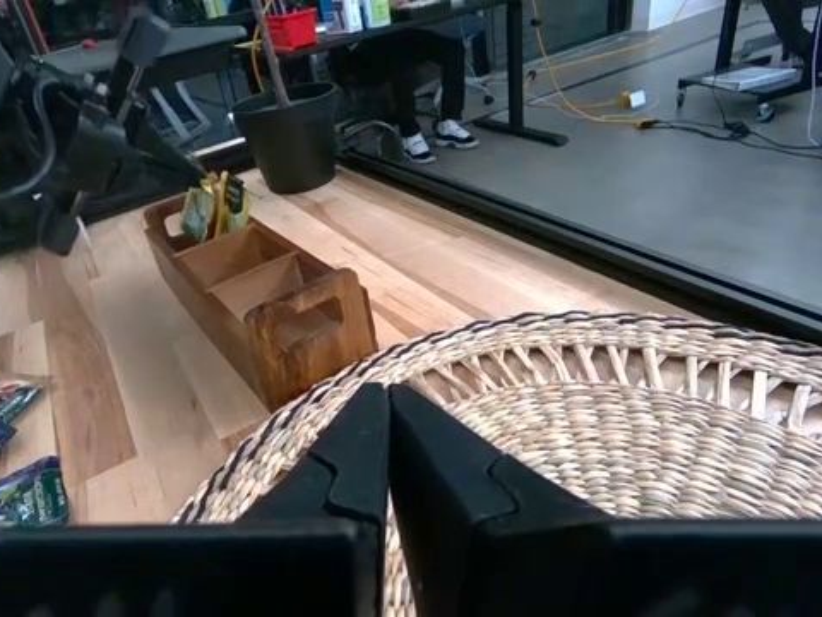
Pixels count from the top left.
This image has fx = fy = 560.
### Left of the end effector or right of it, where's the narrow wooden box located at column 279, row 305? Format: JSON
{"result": "left"}

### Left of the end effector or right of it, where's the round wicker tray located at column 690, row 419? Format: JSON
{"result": "right"}

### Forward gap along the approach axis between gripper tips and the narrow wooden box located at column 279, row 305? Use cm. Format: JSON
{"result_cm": 19.7}

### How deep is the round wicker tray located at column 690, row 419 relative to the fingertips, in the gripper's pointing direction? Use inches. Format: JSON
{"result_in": 5.0}

